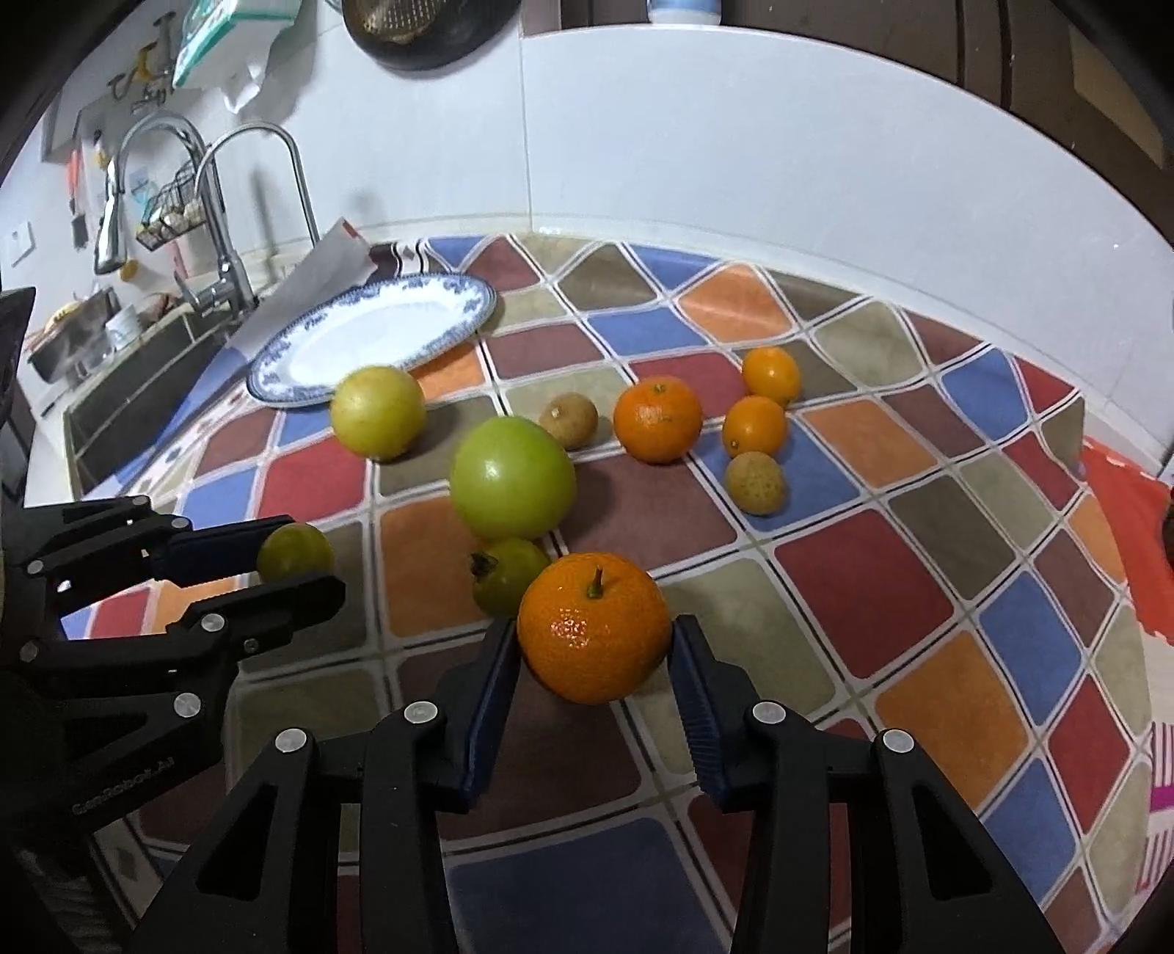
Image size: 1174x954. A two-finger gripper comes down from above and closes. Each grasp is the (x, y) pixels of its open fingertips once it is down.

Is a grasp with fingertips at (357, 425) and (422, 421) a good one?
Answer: No

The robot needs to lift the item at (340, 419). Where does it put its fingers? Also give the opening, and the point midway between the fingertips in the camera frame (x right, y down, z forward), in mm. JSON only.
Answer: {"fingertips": [[310, 462], [461, 400]], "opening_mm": 88, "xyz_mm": [-108, -38, 214]}

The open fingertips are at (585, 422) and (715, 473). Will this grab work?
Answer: No

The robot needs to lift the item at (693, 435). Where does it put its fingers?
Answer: [[594, 432], [717, 440]]

